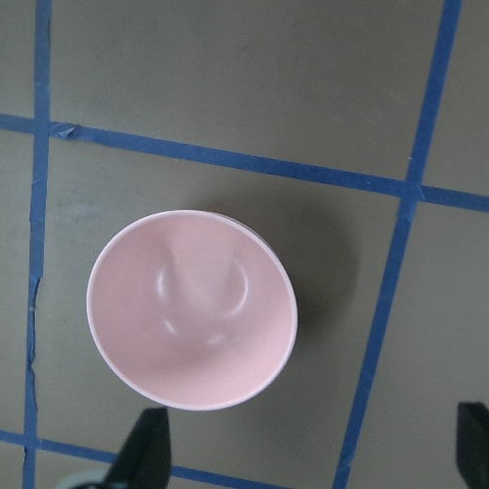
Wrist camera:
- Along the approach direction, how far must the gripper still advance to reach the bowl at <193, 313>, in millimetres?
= 156
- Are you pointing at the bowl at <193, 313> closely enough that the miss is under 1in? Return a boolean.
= False
